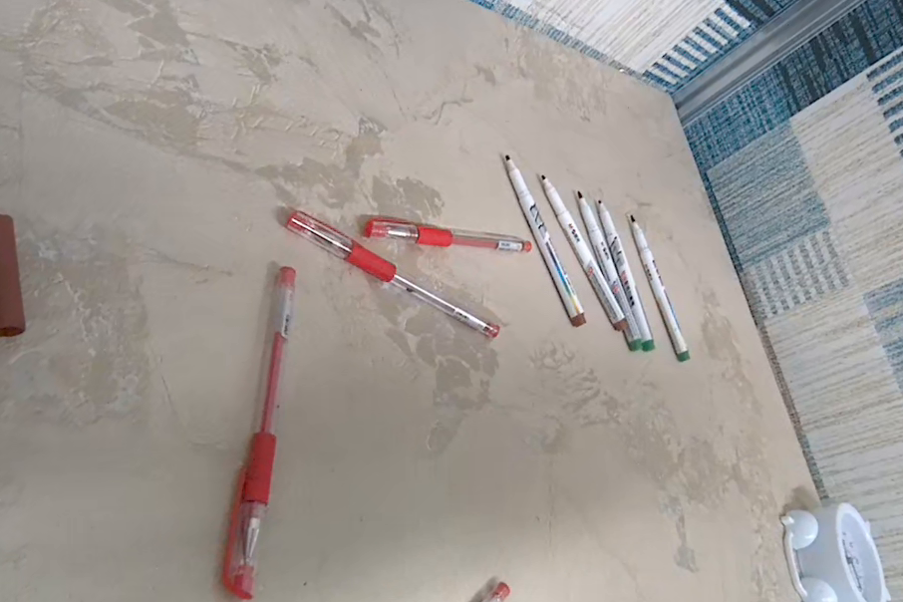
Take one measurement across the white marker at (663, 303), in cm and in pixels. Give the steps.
True span ≈ 13.6 cm
Edges: (631, 215), (684, 360)
Span in the image = √((684 − 631)² + (360 − 215)²) = 154 px
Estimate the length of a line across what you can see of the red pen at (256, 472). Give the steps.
True span ≈ 14.9 cm
Edges: (235, 593), (293, 268)
Span in the image = √((293 − 235)² + (593 − 268)²) = 330 px
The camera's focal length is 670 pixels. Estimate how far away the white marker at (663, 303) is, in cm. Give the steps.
Distance from the camera = focal length × true span ÷ span in the image = 670 × 13.6 ÷ 154 = 59.2 cm
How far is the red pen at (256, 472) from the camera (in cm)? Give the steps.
Distance from the camera = focal length × true span ÷ span in the image = 670 × 14.9 ÷ 330 = 30.3 cm
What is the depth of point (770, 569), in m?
0.595
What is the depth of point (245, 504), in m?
0.283
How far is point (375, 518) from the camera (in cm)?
32.8
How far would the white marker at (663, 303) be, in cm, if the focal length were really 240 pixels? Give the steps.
Distance from the camera = focal length × true span ÷ span in the image = 240 × 13.6 ÷ 154 = 21.2 cm
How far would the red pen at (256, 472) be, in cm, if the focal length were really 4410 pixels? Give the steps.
Distance from the camera = focal length × true span ÷ span in the image = 4410 × 14.9 ÷ 330 = 199.1 cm
